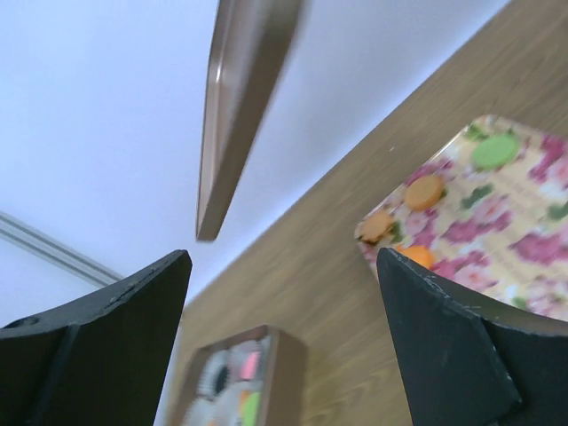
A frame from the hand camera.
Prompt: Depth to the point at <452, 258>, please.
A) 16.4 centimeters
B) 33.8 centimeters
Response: B

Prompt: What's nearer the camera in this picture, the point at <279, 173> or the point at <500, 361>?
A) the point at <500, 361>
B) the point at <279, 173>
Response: A

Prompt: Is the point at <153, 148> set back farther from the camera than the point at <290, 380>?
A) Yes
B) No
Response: A

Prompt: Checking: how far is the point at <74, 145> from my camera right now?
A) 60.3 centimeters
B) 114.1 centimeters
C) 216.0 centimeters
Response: A

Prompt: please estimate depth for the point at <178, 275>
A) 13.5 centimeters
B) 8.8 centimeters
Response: A

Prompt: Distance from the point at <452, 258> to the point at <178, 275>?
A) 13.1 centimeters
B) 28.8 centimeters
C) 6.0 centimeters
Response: B

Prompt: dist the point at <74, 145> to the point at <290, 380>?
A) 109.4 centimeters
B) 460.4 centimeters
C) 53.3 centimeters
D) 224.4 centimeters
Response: C

